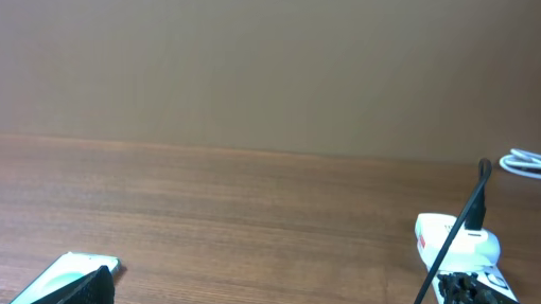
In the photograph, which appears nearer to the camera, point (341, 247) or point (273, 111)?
point (341, 247)

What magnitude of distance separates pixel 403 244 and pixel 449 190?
0.18 m

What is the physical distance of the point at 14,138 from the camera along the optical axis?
694 mm

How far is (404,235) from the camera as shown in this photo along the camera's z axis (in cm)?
41.2

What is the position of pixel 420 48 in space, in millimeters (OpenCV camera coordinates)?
(241, -166, 546)

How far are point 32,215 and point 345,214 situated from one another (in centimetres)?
40.8

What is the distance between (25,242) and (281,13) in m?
0.47

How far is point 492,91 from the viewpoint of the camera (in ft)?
1.83

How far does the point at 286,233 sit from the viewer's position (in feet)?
1.36

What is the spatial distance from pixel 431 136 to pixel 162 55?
1.622ft

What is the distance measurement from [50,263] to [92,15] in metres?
0.43

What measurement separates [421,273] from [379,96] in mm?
325

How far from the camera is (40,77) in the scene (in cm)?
66.3

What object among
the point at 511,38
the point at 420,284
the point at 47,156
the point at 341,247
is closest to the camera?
the point at 420,284

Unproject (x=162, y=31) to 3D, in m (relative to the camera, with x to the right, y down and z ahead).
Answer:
(-0.182, -0.205, 0.594)

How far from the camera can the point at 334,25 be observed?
551mm

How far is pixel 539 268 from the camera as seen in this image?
363 millimetres

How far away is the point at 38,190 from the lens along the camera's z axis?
1.657 ft

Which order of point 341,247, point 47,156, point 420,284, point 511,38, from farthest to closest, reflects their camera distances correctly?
point 47,156
point 511,38
point 341,247
point 420,284

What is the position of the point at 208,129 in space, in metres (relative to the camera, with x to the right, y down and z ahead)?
(-0.116, -0.042, 0.656)

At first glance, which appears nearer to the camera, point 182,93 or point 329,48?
point 329,48

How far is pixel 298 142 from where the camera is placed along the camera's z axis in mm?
642

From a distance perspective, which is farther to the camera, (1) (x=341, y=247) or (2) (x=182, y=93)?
(2) (x=182, y=93)
